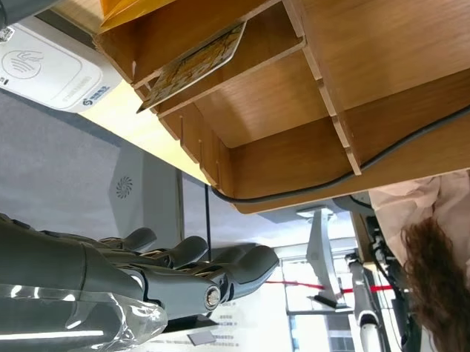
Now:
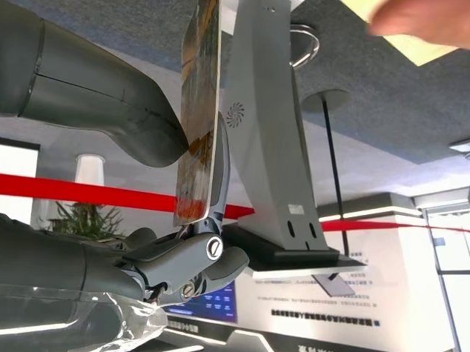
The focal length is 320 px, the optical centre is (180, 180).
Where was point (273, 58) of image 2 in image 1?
hidden
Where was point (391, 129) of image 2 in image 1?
hidden
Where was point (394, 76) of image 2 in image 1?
hidden
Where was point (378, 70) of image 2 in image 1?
hidden
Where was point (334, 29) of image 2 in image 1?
hidden
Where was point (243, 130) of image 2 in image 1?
[130, 202]
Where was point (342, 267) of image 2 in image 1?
[198, 328]
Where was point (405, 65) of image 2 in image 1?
hidden
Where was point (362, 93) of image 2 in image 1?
hidden
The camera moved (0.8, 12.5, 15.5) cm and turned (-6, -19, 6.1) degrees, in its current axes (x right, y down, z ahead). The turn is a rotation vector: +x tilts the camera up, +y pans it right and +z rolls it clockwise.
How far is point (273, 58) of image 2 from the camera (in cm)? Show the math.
Same point in image 1: hidden, so can't triangulate
Depth by eye: about 119.3 cm
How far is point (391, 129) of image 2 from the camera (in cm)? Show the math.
Same point in image 1: hidden, so can't triangulate
Depth by eye: about 269.3 cm
